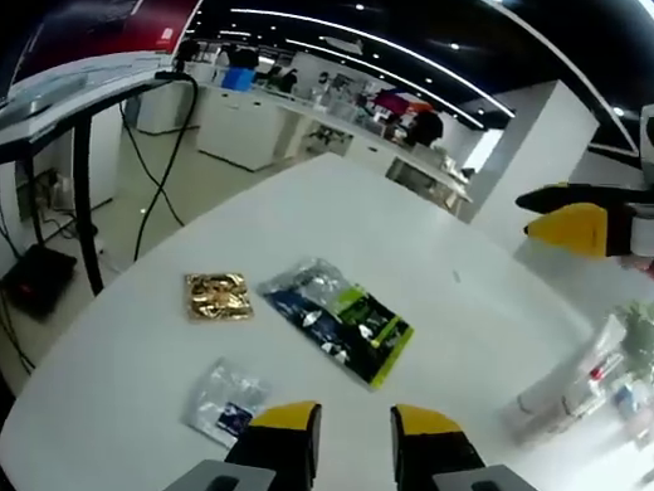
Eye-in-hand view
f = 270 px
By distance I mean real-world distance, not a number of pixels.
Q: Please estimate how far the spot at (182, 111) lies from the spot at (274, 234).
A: About 3.40 m, straight-line.
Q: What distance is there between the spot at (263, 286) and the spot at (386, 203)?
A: It's about 0.51 m.
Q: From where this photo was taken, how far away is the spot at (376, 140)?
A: The depth is 2.41 m.
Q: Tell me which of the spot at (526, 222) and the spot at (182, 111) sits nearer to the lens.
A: Pretty sure it's the spot at (526, 222).
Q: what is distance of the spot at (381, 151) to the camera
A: 2.15 m.
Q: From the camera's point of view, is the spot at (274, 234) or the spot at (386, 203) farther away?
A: The more distant is the spot at (386, 203).
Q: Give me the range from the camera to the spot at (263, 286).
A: Estimated at 0.28 m.
